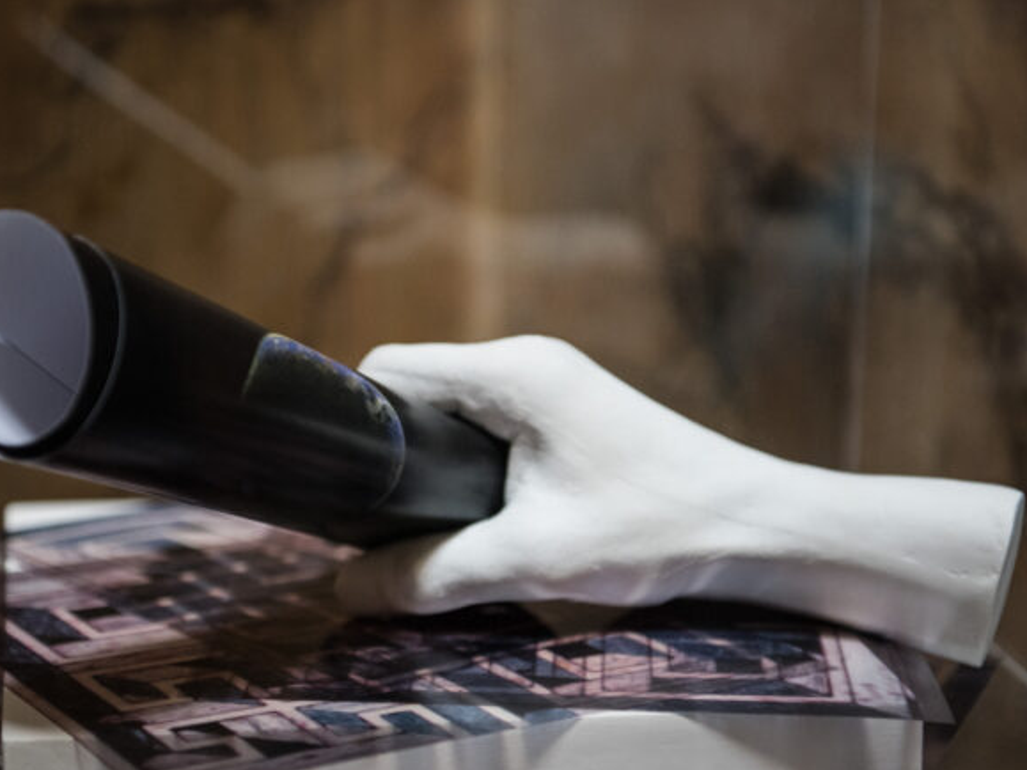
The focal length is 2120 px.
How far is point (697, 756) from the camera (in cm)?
61.2
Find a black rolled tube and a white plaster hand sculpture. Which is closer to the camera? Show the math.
Black rolled tube: at (190, 398), depth ≈ 58.8 cm
White plaster hand sculpture: at (683, 511), depth ≈ 68.3 cm
Depths: 58.8 < 68.3
Answer: black rolled tube
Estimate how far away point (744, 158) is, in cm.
90.2
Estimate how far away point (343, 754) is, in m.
0.592
